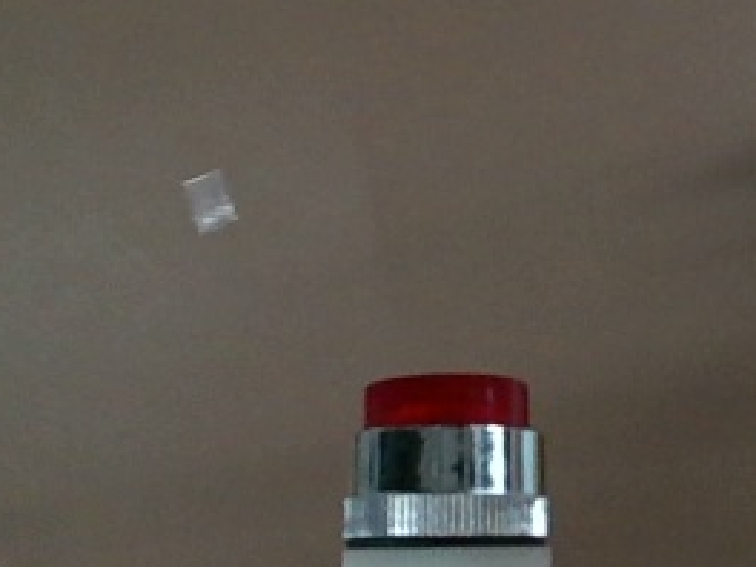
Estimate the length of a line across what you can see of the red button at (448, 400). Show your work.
Actual size ≈ 2.4 cm
Edges: (365, 400), (528, 400)
Size in the image = 528 - 365 = 163 px
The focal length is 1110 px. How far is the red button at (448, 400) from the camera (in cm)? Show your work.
Depth = focal length · actual size / size in the image = 1110 · 2.4 / 163 = 16.3 cm
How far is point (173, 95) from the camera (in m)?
0.586
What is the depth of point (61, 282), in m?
0.615
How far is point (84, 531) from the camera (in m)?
0.624
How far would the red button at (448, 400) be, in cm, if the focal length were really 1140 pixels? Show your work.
Depth = focal length · actual size / size in the image = 1140 · 2.4 / 163 = 16.8 cm
